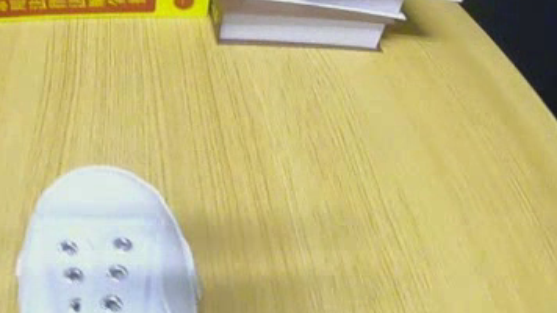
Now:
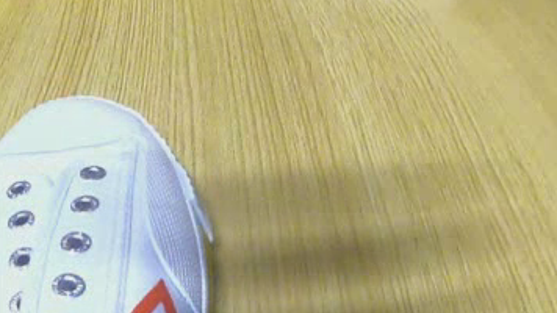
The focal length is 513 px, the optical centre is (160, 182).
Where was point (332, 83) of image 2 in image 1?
[269, 138]
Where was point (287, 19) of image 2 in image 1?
[234, 76]
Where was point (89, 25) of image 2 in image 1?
[70, 70]
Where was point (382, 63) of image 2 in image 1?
[308, 121]
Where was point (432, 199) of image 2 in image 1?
[339, 232]
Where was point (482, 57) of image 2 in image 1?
[389, 117]
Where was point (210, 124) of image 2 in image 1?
[176, 168]
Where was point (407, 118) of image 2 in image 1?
[324, 168]
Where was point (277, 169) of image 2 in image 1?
[227, 206]
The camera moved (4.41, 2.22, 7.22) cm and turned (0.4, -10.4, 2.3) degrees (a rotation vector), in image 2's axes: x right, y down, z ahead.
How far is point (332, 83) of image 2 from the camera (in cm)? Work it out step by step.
In image 1: (269, 138)
Lens distortion: too large to triangulate
Depth ~ 25.3 cm
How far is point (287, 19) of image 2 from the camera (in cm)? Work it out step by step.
In image 1: (234, 76)
Lens distortion: too large to triangulate
Depth ~ 29.6 cm
